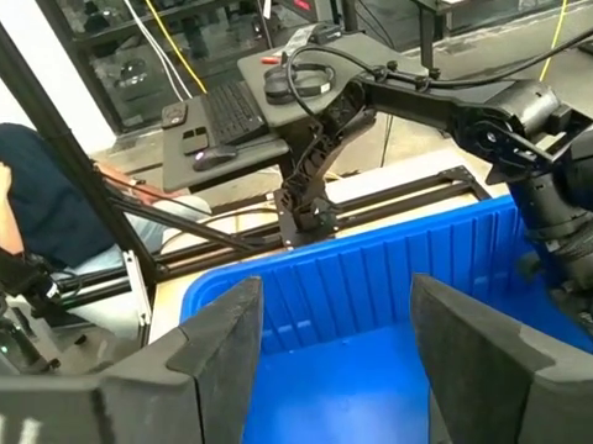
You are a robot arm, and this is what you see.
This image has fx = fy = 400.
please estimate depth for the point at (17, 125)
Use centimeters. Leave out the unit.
143.7

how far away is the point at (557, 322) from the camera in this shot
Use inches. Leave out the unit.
23.4

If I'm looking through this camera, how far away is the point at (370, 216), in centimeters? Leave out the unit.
87.4

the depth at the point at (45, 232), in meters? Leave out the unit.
1.390

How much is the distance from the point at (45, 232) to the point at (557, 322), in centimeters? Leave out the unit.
150.0

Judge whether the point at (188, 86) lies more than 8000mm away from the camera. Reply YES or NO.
NO.

